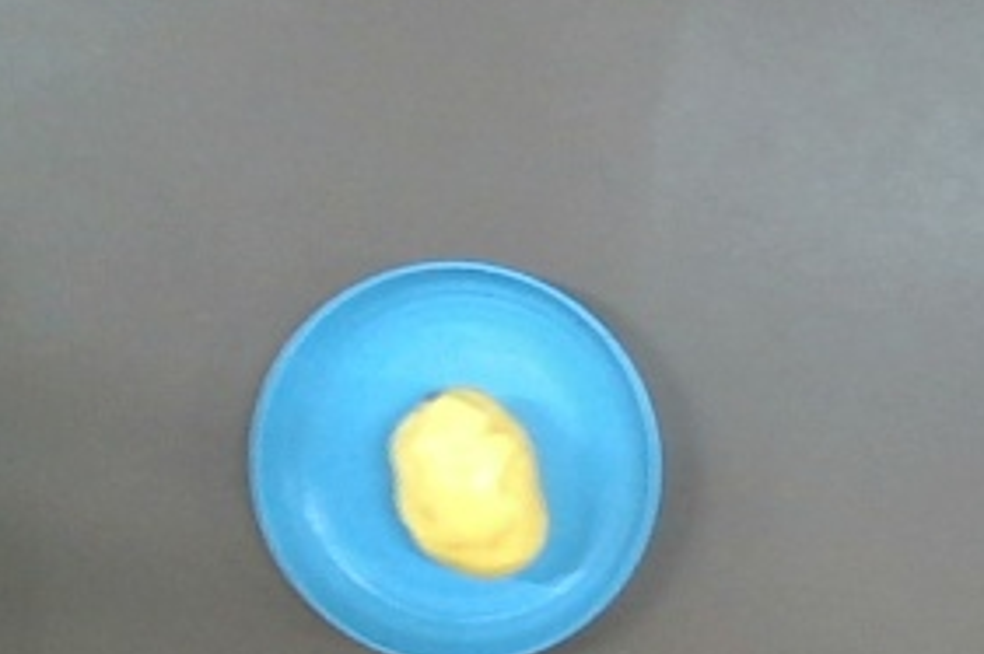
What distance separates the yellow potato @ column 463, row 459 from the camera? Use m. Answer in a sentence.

The yellow potato @ column 463, row 459 is at a depth of 0.623 m.

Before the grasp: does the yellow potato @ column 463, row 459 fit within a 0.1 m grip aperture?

yes

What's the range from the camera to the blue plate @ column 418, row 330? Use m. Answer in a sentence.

The camera is separated from the blue plate @ column 418, row 330 by 0.663 m.

